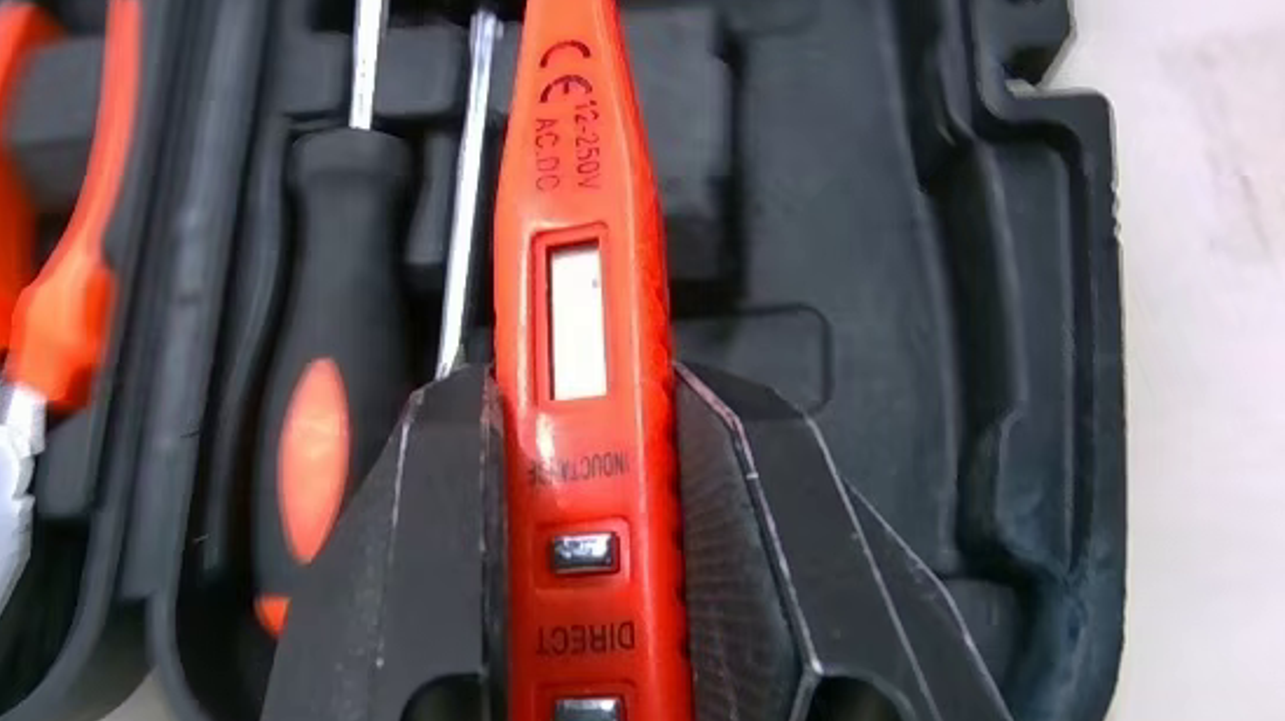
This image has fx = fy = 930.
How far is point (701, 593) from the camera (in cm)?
7.8
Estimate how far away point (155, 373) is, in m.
0.16
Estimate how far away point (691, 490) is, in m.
0.08
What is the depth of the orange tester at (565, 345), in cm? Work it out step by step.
Real size ~ 1.8 cm
Opposite edges: (493, 348), (671, 341)
Size in the image = sqrt((671 - 493)**2 + (348 - 341)**2) = 178 px
Depth = focal length * real size / size in the image = 930 * 1.8 / 178 = 9.4 cm
